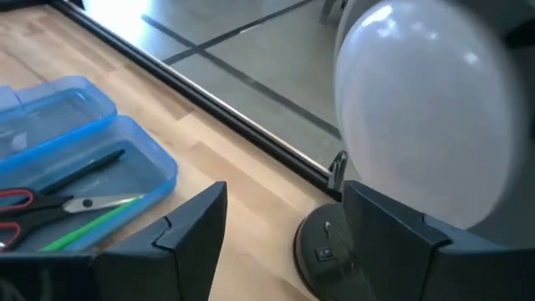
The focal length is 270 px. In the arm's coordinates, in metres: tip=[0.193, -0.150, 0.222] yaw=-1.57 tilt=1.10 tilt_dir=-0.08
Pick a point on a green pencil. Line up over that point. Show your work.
Green pencil: at (93, 224)
Spot straight below the gripper: below the image
Gap right in the image ≈ -0.167 m
Gap up in the image ≈ 0.074 m
Image right, in the arm's axes = (cos(yaw), sin(yaw)) = (cos(-1.57), sin(-1.57)) = (0.001, -1.000)
Image up, in the arm's axes = (-sin(yaw), cos(yaw)) = (1.000, 0.001)
Move = gap right × image right + gap up × image up = -0.167 × (0.001, -1.000) + 0.074 × (1.000, 0.001) = (0.074, 0.167) m
New position = tip + move = (0.193, -0.150) + (0.074, 0.167) = (0.267, 0.017) m
Distance to move = √(0.074² + 0.167²) = 0.183 m
Lined up to begin with (within 0.02 m)? 0.183 ≥ 0.02, so no
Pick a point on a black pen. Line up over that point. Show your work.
Black pen: at (84, 170)
Spot straight below the gripper: below the image
Gap right in the image ≈ -0.212 m
Gap up in the image ≈ 0.150 m
Image right, in the arm's axes = (cos(yaw), sin(yaw)) = (cos(-1.57), sin(-1.57)) = (0.001, -1.000)
Image up, in the arm's axes = (-sin(yaw), cos(yaw)) = (1.000, 0.001)
Move = gap right × image right + gap up × image up = -0.212 × (0.001, -1.000) + 0.150 × (1.000, 0.001) = (0.150, 0.212) m
New position = tip + move = (0.193, -0.150) + (0.150, 0.212) = (0.343, 0.062) m
Distance to move = √(0.150² + 0.212²) = 0.260 m
Lined up to begin with (within 0.02 m)? 0.260 ≥ 0.02, so no
